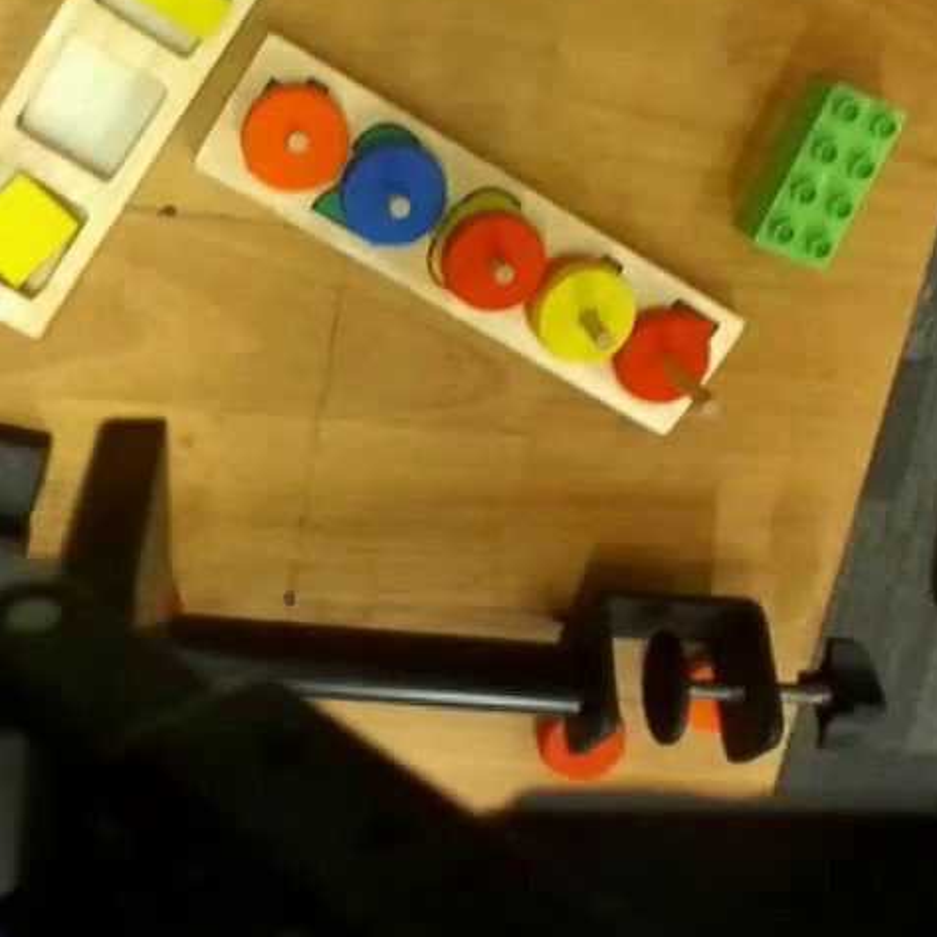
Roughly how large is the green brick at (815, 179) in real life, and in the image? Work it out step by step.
Actual span ~ 6.5 cm
Edge pixels: (776, 255), (861, 92)
Apparent span = sqrt((861 - 776)**2 + (255 - 92)**2) = 184 px
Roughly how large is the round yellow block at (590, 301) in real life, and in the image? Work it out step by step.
Actual span ~ 3.8 cm
Edge pixels: (556, 355), (613, 267)
Apparent span = sqrt((613 - 556)**2 + (355 - 267)**2) = 105 px
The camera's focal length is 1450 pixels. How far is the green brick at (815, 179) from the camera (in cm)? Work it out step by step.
Depth = focal length * actual span / apparent span = 1450 * 6.5 / 184 = 51.2 cm
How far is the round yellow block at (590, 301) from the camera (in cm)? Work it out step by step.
Depth = focal length * actual span / apparent span = 1450 * 3.8 / 105 = 52.5 cm
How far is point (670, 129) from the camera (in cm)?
53.3
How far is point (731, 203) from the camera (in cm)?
54.5
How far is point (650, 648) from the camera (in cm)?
57.9
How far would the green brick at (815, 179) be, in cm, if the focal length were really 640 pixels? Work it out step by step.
Depth = focal length * actual span / apparent span = 640 * 6.5 / 184 = 22.6 cm
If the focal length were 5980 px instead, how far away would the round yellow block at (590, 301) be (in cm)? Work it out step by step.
Depth = focal length * actual span / apparent span = 5980 * 3.8 / 105 = 216.4 cm
